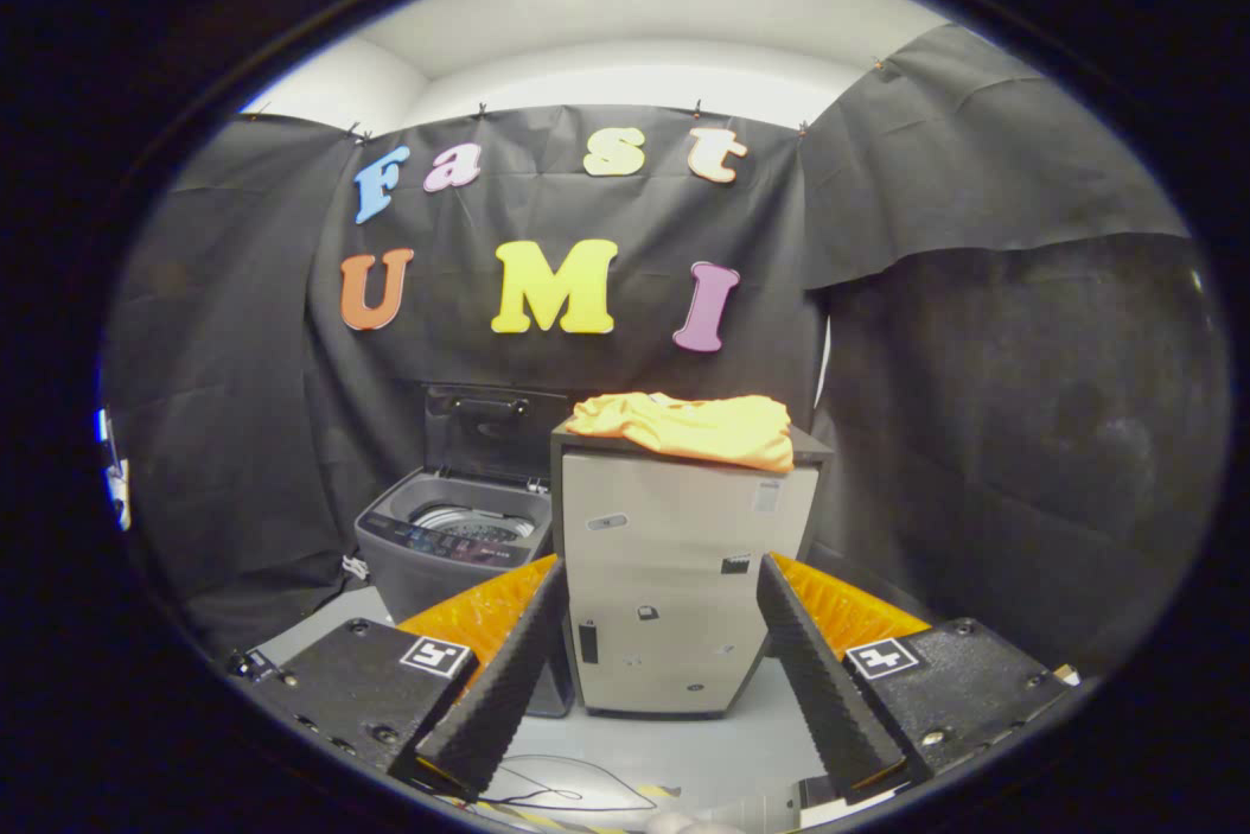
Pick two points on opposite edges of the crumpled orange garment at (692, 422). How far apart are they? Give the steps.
True size ≈ 30.7 cm
Edge pixels: (576, 405), (793, 438)
Apparent size = √((793 - 576)² + (438 - 405)²) = 219 px
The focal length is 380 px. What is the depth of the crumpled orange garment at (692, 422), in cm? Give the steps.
Distance = focal length × true size / apparent size = 380 × 30.7 / 219 = 53.3 cm
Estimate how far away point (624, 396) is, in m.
0.606
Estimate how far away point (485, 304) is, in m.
1.003
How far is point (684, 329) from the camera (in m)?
1.091
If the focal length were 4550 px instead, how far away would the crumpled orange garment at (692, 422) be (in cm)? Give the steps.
Distance = focal length × true size / apparent size = 4550 × 30.7 / 219 = 637.8 cm
